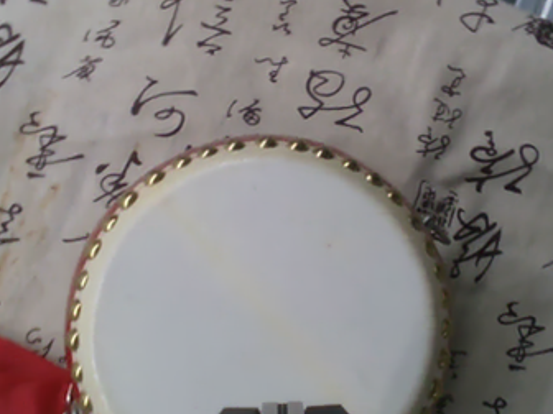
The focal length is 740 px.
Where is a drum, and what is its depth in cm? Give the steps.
Location: (260, 291)
Endpoints: (70, 304), (442, 276)
Size in pixels = sqrt((442 - 70)**2 + (304 - 276)**2) = 373 px
Actual size ~ 15.5 cm
Depth = focal length * actual size / size in pixels = 740 * 15.5 / 373 = 30.8 cm
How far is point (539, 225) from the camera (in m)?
0.42
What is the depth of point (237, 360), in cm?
30.0
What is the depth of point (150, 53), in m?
0.43
